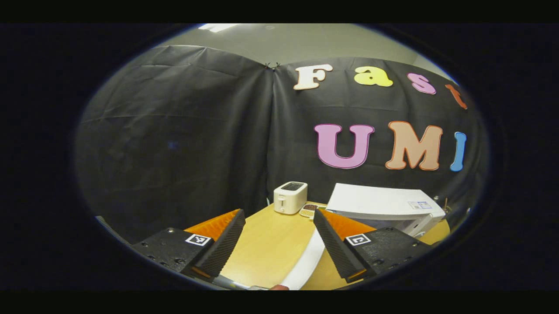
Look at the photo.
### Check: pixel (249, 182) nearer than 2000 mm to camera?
yes

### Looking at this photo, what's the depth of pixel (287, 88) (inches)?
30.6 in

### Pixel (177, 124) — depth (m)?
0.494 m

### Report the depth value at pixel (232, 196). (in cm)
76.7 cm

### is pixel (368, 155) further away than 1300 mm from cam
no

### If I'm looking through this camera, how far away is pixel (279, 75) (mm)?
791 mm

